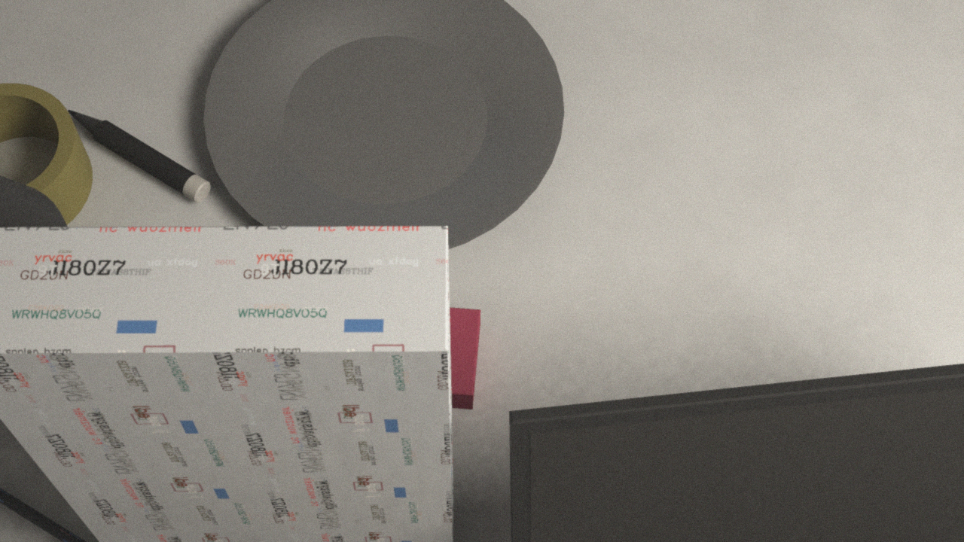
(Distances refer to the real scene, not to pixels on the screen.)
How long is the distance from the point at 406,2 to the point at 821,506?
475mm

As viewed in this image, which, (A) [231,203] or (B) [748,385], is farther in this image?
(A) [231,203]

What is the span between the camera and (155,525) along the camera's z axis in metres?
0.684

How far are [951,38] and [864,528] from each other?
0.425m

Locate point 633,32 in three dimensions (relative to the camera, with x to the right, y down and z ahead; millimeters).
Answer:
(109, -171, 962)

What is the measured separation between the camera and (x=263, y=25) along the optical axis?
3.084 ft

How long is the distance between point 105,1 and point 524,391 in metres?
0.427

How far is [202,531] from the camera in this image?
27.32 inches

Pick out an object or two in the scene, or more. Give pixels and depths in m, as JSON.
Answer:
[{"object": "marker", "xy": [145, 157], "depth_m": 0.888}]

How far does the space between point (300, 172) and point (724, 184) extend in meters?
0.286

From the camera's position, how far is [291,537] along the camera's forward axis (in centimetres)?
70.4

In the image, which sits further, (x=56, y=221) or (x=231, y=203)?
(x=231, y=203)

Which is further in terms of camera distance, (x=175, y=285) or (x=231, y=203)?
(x=231, y=203)

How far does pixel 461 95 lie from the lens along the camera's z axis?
930 millimetres

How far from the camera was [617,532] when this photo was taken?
67.6 cm

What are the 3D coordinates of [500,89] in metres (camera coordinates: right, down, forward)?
(0.013, -0.126, 0.928)

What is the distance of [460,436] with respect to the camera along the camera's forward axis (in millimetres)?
814

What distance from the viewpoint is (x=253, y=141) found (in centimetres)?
90.1
